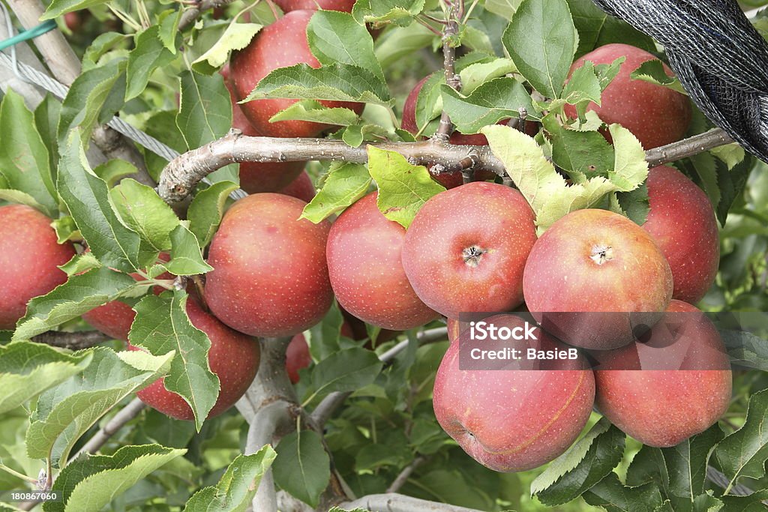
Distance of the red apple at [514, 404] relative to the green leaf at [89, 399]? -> The segment joining the green leaf at [89, 399] and the red apple at [514, 404] has a length of 19.7 cm.
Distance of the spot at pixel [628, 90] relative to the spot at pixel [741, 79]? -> The segment joining the spot at pixel [741, 79] and the spot at pixel [628, 90] has a length of 12.1 cm.
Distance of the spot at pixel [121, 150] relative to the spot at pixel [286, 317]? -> The segment joining the spot at pixel [286, 317] and the spot at pixel [121, 150] has a length of 18.0 cm.
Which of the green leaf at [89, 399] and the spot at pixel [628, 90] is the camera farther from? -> Comparing the green leaf at [89, 399] with the spot at pixel [628, 90], the object at greater depth is the spot at pixel [628, 90].
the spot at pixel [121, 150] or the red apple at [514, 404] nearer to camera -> Of the spot at pixel [121, 150] and the red apple at [514, 404], the one in front from the camera's view is the red apple at [514, 404].
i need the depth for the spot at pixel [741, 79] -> The spot at pixel [741, 79] has a depth from the camera of 54.0 cm.
